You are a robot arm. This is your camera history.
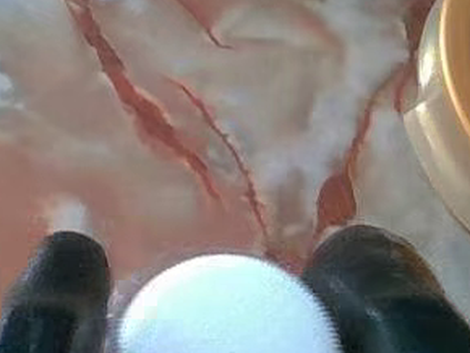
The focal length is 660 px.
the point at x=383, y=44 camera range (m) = 0.26
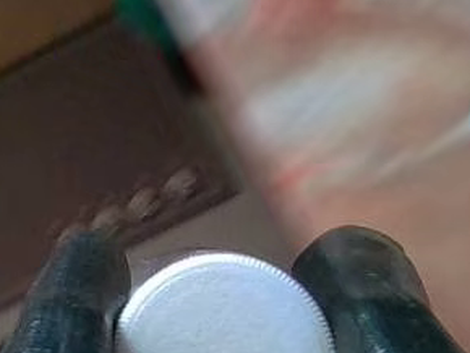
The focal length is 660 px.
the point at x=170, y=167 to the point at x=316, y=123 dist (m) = 0.87
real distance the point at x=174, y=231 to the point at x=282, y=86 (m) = 0.81
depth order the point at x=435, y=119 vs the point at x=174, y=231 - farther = point at x=174, y=231
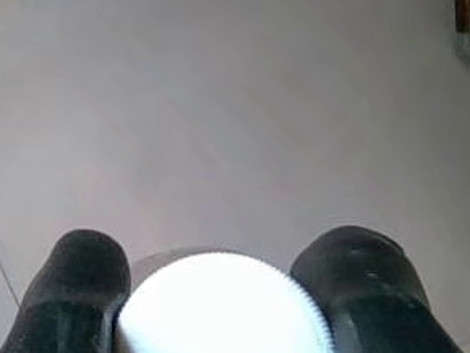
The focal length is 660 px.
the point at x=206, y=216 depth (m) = 0.64
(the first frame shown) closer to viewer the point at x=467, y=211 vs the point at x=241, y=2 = point at x=467, y=211
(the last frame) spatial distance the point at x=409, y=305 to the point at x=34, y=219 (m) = 0.63
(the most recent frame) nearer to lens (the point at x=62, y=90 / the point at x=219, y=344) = point at x=219, y=344
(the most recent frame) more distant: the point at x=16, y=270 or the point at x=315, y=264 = point at x=16, y=270
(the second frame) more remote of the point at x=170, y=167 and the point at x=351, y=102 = point at x=170, y=167
